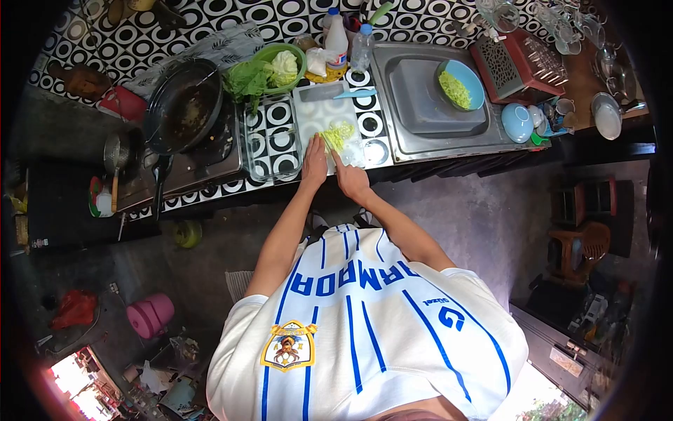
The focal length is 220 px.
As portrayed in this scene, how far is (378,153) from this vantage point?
703 mm

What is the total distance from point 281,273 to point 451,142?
0.72 m

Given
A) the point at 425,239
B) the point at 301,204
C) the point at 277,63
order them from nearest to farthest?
the point at 425,239, the point at 301,204, the point at 277,63

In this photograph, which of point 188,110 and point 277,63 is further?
point 277,63

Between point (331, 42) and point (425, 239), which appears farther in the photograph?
point (331, 42)

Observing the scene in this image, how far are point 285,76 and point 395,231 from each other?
550 millimetres

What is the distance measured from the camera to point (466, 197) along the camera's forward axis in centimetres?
156.0

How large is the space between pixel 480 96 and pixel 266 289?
0.88 metres

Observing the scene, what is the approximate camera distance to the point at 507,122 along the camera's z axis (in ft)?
2.23

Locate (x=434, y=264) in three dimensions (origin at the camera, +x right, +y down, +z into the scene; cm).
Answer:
(19.7, 12.0, 38.6)

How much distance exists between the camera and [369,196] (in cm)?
55.5

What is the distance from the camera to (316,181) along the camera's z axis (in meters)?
0.59

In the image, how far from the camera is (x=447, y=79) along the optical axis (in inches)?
24.22

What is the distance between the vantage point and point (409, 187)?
1538mm

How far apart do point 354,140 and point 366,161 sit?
8.0 cm

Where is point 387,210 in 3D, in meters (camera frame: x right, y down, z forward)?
(0.127, 0.015, 0.510)

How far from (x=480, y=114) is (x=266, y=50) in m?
0.84

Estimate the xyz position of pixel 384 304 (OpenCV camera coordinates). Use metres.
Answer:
(0.068, 0.139, 0.270)

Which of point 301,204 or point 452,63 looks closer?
point 301,204

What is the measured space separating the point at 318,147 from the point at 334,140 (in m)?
0.07

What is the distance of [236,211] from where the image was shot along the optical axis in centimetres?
143.7

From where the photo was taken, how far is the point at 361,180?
0.61 meters

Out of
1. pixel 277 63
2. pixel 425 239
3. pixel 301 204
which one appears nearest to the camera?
pixel 425 239
